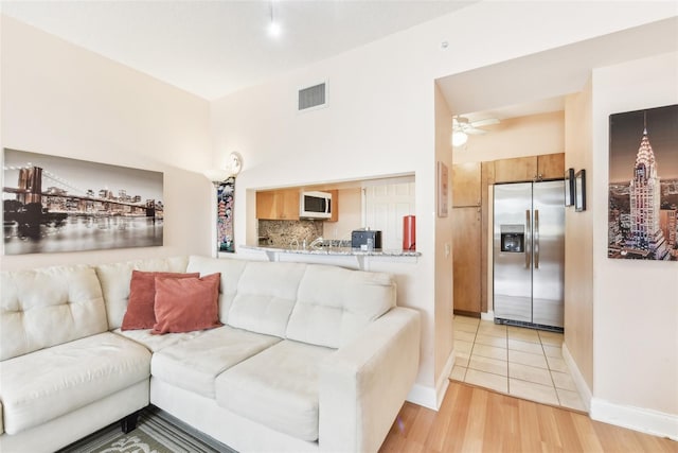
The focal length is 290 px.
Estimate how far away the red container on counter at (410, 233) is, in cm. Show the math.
Opposite edges: (409, 214), (409, 251)
True size ≈ 28.5 cm
Size in the image = 251 − 214 = 37 px
Distance = focal length × true size / size in the image = 290 × 28.5 / 37 = 223.4 cm
